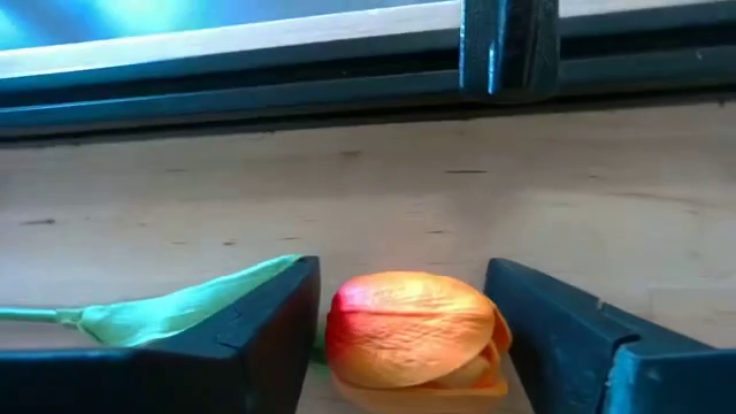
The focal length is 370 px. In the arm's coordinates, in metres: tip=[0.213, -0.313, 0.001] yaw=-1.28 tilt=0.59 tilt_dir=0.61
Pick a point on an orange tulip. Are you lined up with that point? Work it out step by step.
Orange tulip: pixel (415, 328)
Where the gripper would land: (412, 271)
Gap right in the picture ~ 0.002 m
Gap up in the picture ~ -0.013 m
Picture right, in the arm's axes = (cos(yaw), sin(yaw)) = (cos(-1.28), sin(-1.28)) = (0.287, -0.958)
Picture up, in the arm's axes = (-sin(yaw), cos(yaw)) = (0.958, 0.287)
Move = gap right * picture right + gap up * picture up = 0.002 * (0.287, -0.958) + (-0.013) * (0.958, 0.287) = (-0.012, -0.006) m
Goal = tip + move = (0.213, -0.313) + (-0.012, -0.006) = (0.201, -0.319) m
Length of the move = sqrt((-0.012)**2 + (-0.006)**2) = 0.013 m
Lined up (within 0.02 m)? 0.013 < 0.02, so yes
